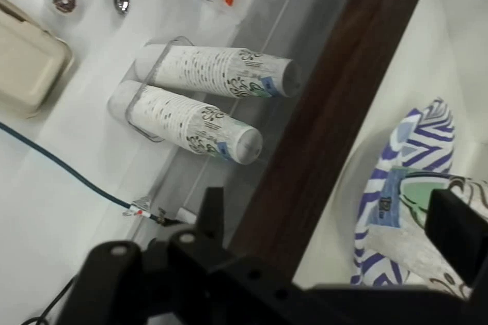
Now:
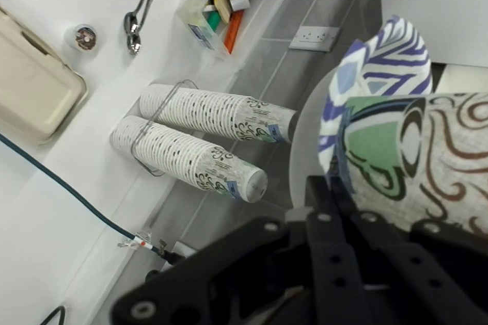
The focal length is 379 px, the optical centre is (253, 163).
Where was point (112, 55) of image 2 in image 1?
[99, 17]
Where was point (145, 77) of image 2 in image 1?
[139, 38]
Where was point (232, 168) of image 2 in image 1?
[222, 128]
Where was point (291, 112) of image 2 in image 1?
[286, 61]
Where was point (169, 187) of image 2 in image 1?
[172, 153]
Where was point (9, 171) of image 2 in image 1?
[5, 145]
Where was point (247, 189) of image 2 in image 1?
[238, 149]
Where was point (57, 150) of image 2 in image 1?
[52, 123]
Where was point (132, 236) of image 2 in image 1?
[128, 205]
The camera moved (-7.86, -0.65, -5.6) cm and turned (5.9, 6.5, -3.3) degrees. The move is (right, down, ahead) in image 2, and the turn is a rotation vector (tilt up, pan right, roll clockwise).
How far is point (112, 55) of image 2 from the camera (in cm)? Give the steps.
Match in image 1: (99, 17)
Lens distortion: small
Corrected for the turn = (99, 17) rotated by (-5.9, -6.5, 3.3) degrees = (61, 44)
Parallax in x = 61 − 112 = -51 px
Pixels from centre = 61 − 253 = -192 px
Depth = (focal length × move right − pixels from centre × move ahead) / parallax = (379 × (-7.86) − (-192) × (-5.6)) / (-51) = (-2978.94 − 1075.2) / (-51) = -4054.14 / (-51) = 79.5 cm
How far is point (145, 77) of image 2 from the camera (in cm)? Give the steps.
Match in image 1: (139, 38)
Lens distortion: small
Corrected for the turn = (139, 38) rotated by (-5.9, -6.5, 3.3) degrees = (101, 68)
Parallax in x = 101 − 145 = -44 px
Pixels from centre = 101 − 253 = -152 px
Depth = (focal length × move right − pixels from centre × move ahead) / parallax = (379 × (-7.86) − (-152) × (-5.6)) / (-44) = (-2978.94 − 851.2) / (-44) = -3830.14 / (-44) = 87.0 cm
